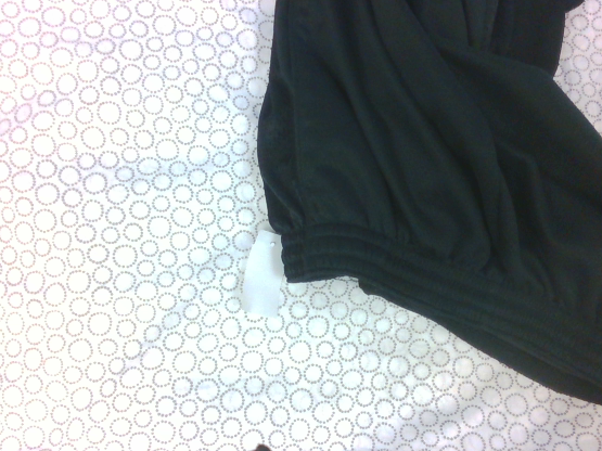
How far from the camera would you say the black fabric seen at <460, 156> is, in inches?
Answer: 17.0in
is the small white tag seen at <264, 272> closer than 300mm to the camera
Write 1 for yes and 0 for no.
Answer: 0
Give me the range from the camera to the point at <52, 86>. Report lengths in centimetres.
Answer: 48.9cm
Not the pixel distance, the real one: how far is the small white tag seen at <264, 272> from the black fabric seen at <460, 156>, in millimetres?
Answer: 162mm
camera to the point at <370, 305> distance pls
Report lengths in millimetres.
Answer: 487mm
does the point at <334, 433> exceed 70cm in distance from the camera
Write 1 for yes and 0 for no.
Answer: 0
